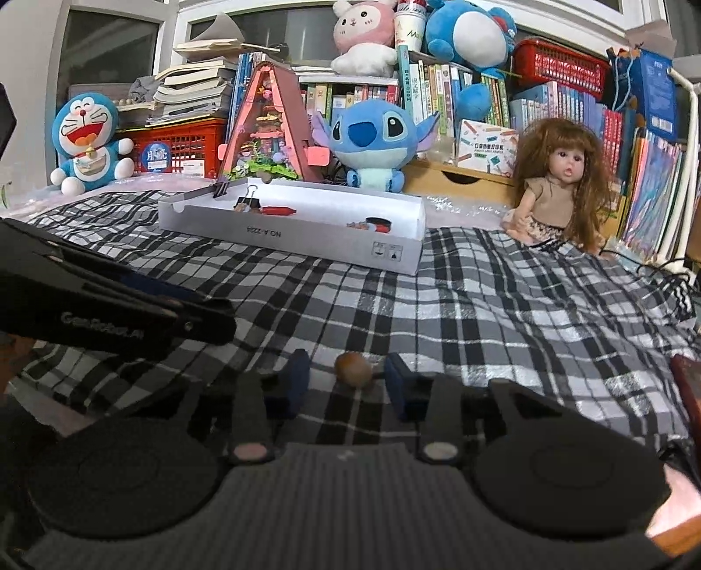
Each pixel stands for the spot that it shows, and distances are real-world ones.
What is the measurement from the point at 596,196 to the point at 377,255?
1.386 feet

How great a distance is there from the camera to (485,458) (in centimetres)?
5.1

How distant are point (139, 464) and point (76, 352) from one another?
15.2cm

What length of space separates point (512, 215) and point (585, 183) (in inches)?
5.79

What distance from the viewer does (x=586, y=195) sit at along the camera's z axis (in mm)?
420

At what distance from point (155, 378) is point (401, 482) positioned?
0.145 meters

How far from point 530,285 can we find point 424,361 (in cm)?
19.0

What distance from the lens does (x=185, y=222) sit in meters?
0.329

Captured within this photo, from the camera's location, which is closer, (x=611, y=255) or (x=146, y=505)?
(x=146, y=505)

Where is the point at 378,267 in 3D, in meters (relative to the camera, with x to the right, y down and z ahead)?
(0.030, -0.011, 0.297)

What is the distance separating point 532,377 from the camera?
0.167 m

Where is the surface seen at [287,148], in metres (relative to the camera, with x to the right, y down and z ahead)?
(-0.099, -0.220, 0.516)

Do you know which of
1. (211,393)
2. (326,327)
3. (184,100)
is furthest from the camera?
(184,100)

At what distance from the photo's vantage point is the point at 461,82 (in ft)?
1.829

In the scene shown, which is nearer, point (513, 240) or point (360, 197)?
point (513, 240)

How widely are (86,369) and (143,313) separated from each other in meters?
0.080

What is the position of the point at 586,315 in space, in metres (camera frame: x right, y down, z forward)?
(0.218, 0.034, 0.237)

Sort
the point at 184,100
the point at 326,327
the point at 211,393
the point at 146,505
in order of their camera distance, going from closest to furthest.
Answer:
the point at 146,505 → the point at 211,393 → the point at 326,327 → the point at 184,100

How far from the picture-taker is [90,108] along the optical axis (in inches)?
19.00

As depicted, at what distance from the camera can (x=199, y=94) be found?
569 millimetres

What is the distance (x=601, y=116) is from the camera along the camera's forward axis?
1.540 ft

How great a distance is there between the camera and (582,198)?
425 mm

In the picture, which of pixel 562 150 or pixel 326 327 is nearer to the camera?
pixel 326 327
